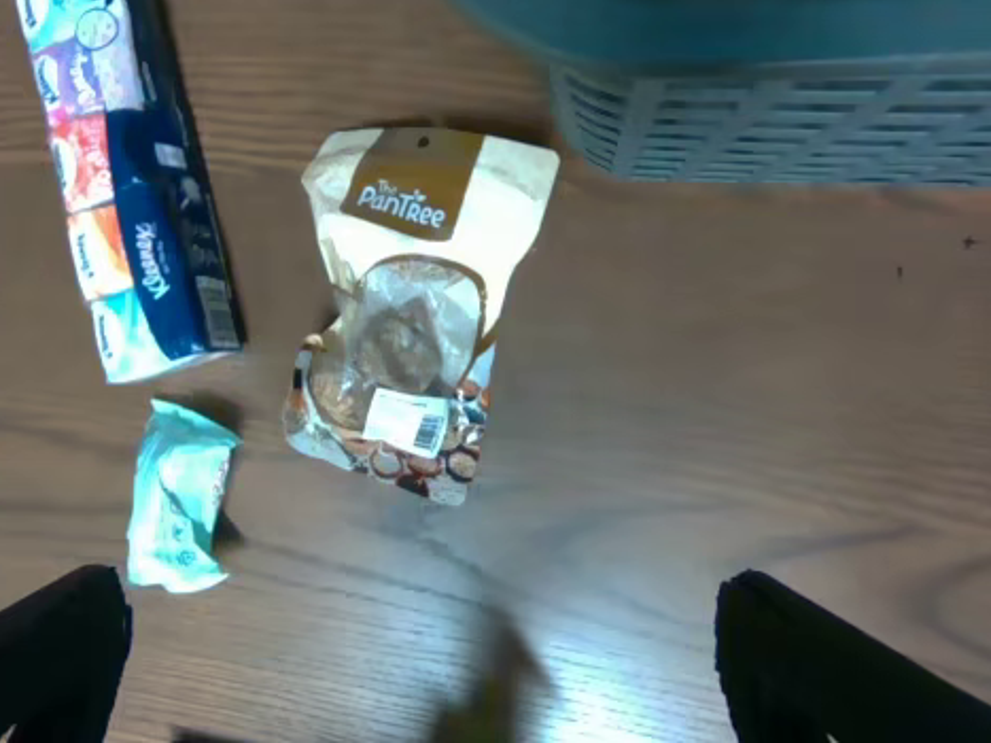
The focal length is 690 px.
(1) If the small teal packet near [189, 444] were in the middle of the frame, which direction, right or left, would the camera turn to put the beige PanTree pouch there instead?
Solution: right
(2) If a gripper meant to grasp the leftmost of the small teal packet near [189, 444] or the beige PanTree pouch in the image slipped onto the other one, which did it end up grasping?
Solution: the beige PanTree pouch
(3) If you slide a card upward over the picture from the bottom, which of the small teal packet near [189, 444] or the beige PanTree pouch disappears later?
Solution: the beige PanTree pouch
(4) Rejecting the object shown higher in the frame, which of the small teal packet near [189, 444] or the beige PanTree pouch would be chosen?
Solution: the small teal packet
